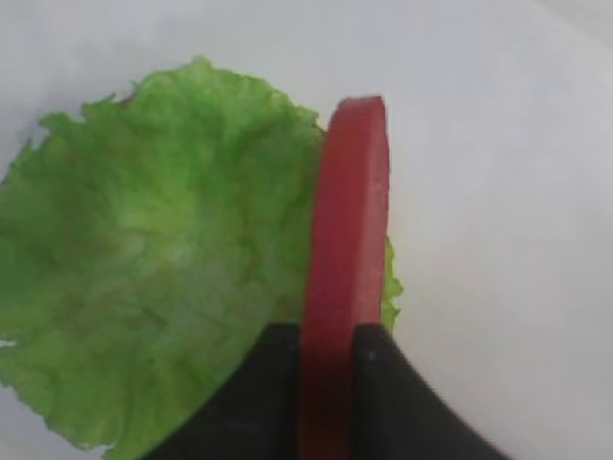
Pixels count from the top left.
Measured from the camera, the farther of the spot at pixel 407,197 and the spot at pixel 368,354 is the spot at pixel 407,197.
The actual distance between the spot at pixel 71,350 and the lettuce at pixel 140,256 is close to 35 mm.
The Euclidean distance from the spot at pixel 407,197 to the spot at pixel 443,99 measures 29 mm.
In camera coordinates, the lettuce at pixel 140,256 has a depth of 193 mm.
